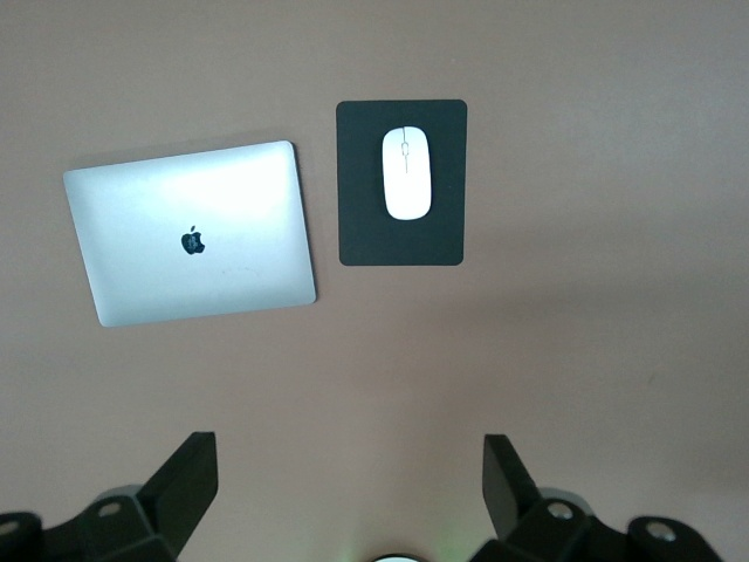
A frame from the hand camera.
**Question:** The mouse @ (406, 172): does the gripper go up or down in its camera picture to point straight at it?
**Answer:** up

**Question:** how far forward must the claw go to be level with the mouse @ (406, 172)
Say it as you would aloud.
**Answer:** forty-one centimetres

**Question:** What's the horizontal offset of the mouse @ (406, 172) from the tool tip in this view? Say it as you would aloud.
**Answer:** four centimetres right

